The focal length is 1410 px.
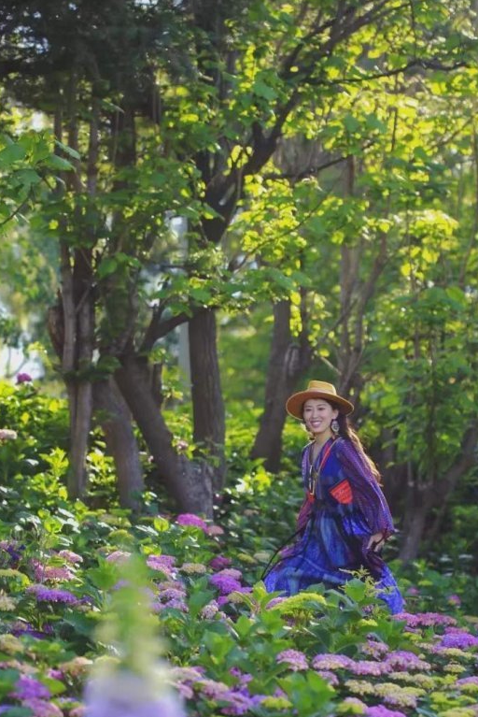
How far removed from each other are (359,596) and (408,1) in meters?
5.95

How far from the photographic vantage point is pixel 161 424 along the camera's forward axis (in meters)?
11.3

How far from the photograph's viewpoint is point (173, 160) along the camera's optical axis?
991cm

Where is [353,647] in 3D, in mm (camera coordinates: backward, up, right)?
(-6106, -1262, 500)

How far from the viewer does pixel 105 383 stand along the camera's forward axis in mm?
10967

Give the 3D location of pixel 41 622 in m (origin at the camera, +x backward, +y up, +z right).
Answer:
(-6.10, -1.14, -0.86)

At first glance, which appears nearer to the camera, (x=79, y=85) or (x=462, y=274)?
(x=79, y=85)

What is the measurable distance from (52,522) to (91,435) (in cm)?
471

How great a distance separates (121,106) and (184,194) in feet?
3.83

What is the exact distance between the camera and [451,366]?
10.9 metres

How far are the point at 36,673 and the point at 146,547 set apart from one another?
298cm

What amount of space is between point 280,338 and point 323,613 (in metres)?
7.88

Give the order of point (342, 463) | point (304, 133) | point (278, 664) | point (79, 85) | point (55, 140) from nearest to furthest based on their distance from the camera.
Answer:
point (278, 664)
point (55, 140)
point (342, 463)
point (79, 85)
point (304, 133)

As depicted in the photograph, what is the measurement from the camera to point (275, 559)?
880 cm

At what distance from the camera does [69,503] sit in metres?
8.83

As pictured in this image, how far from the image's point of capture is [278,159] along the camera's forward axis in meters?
14.6

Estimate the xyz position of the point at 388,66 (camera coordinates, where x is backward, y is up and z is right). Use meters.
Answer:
(-12.37, 2.53, 1.31)

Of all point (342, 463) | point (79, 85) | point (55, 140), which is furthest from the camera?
point (79, 85)

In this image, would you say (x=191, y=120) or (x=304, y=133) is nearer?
(x=191, y=120)

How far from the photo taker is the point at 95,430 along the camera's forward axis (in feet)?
39.7

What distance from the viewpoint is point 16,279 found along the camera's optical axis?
1885cm

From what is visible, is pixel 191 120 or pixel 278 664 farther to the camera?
pixel 191 120

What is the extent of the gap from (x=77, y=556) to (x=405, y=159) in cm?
559
